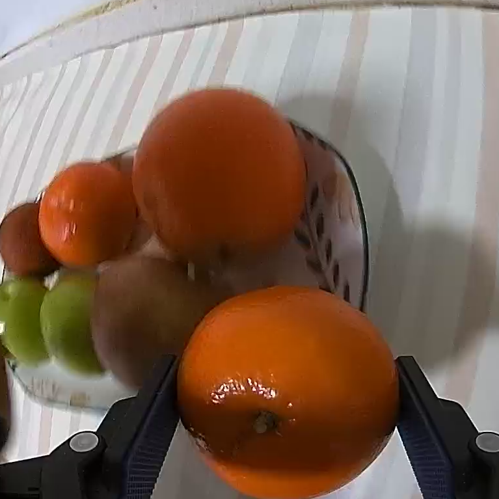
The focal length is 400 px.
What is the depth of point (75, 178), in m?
0.201
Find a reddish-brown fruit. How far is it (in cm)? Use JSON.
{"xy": [25, 239], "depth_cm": 21.7}
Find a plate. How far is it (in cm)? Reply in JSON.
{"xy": [350, 208], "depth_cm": 16.8}
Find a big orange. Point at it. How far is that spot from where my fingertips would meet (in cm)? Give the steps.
Where the fingertips would meet: at (288, 369), depth ~ 12.9 cm
Big orange: at (220, 173), depth ~ 14.0 cm
Ahead = object depth - fingertip depth = 14.0 - 12.9 = 1.1 cm
Right of the fingertips ~ -2.4 cm
Down from the fingertips ~ -6.7 cm
Straight-line distance = sqrt(ahead**2 + right**2 + down**2) = sqrt(1.1**2 + (-2.4)**2 + (-6.7)**2) = 7.2 cm
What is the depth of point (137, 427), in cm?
7.4
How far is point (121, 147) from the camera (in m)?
0.274
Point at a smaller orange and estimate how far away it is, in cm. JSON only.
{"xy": [87, 215], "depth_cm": 19.8}
